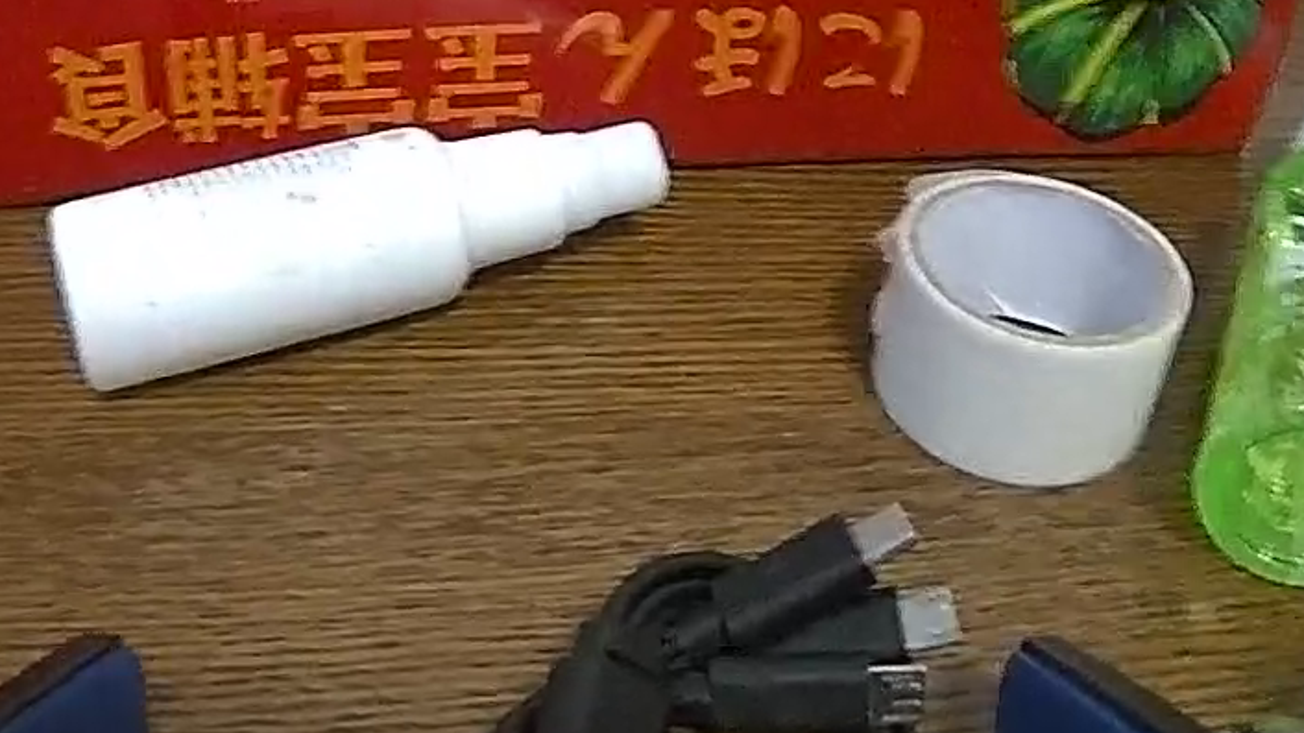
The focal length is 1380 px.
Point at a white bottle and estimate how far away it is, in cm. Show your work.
Location: (211, 268)
Opposite edges: (341, 140), (385, 317)
Apparent span = √((385 − 341)² + (317 − 140)²) = 182 px
Real span ≈ 2.7 cm
Depth = focal length × real span / apparent span = 1380 × 2.7 / 182 = 20.5 cm
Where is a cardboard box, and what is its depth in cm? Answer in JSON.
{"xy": [67, 17], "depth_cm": 21.4}
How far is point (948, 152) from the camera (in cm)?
25.8
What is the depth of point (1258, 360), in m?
0.176
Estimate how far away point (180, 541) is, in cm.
17.9
